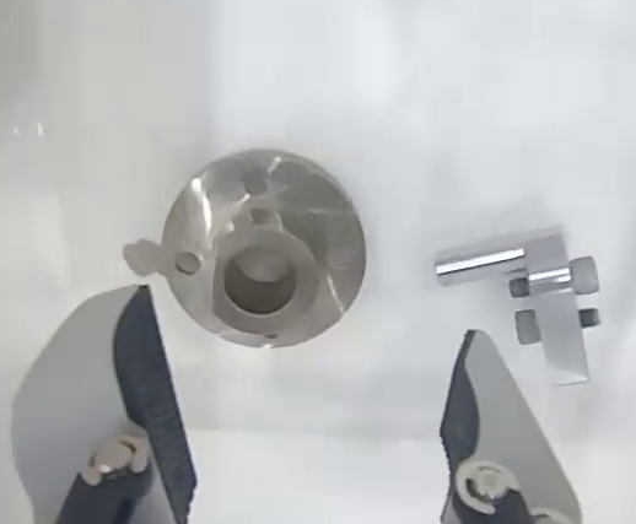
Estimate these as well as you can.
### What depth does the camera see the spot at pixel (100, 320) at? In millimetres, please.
107

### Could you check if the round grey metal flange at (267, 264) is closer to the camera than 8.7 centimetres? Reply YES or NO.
NO

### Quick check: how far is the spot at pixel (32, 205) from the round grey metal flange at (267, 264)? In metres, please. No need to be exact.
0.07

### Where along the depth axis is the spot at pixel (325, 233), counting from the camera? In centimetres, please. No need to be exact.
16

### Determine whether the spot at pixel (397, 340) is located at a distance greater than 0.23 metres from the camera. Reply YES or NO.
NO

